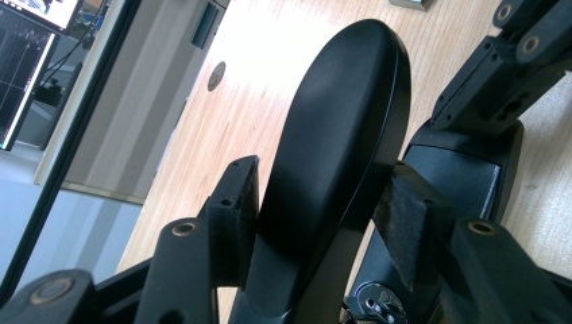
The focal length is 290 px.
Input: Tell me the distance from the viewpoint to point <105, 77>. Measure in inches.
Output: Estimated at 38.1 inches.
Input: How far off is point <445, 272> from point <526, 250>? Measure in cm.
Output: I get 8.7 centimeters.
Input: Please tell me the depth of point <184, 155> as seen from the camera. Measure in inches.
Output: Roughly 17.3 inches from the viewpoint.
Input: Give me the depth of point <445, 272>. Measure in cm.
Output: Roughly 6.6 centimeters.
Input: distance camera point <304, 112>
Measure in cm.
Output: Roughly 8.1 centimeters.
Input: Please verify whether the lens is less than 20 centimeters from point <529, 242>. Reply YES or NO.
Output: YES
